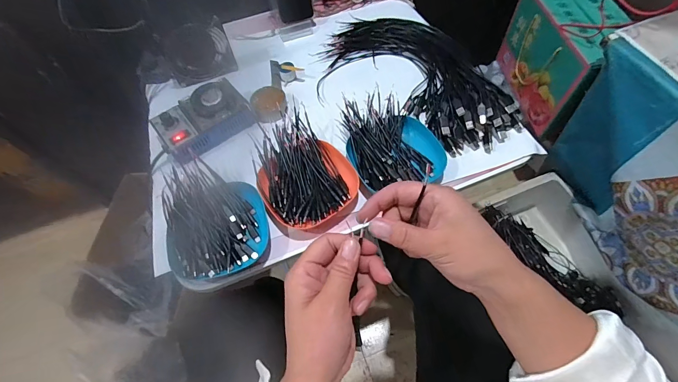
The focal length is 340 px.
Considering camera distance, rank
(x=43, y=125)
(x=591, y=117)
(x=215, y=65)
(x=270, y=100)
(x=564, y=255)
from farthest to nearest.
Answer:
(x=564, y=255) → (x=43, y=125) → (x=591, y=117) → (x=215, y=65) → (x=270, y=100)

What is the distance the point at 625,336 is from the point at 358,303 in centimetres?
23.0

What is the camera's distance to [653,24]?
0.65m

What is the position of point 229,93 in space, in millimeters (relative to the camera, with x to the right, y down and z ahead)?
(-187, -167, 576)

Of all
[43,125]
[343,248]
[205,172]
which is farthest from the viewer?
[43,125]

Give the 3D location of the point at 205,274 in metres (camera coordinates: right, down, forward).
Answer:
(-0.179, 0.112, 0.450)

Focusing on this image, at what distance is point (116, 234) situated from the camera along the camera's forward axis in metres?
0.79

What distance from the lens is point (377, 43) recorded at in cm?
68.5

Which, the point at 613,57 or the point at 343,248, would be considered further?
the point at 613,57

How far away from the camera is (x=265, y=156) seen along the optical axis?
51.9 cm

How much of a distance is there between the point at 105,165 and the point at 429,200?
998mm

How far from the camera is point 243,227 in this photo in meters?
0.49

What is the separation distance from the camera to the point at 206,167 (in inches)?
20.13

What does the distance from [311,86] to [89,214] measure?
100.6cm

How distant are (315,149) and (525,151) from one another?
33.8 centimetres

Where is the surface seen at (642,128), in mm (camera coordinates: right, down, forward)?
(574, -118, 635)

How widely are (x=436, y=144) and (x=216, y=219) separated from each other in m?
0.35

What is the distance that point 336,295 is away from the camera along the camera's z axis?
0.27 m

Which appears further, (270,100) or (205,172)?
(270,100)

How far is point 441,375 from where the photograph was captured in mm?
437

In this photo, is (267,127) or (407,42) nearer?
(267,127)

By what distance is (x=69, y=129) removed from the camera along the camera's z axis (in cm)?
85.1

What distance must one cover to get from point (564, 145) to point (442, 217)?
0.75 meters
